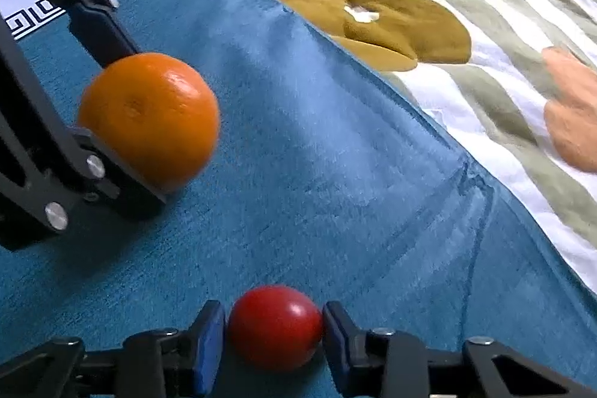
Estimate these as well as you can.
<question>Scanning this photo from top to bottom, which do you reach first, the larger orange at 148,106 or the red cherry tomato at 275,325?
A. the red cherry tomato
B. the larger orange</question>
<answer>B.</answer>
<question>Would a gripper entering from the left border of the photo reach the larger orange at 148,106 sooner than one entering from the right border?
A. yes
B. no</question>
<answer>A.</answer>
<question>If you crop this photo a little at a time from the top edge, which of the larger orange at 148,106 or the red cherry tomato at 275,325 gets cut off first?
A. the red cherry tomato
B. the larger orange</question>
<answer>B.</answer>
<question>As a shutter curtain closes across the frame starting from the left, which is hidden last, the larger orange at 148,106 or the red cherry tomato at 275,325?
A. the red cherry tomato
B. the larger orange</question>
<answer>A.</answer>
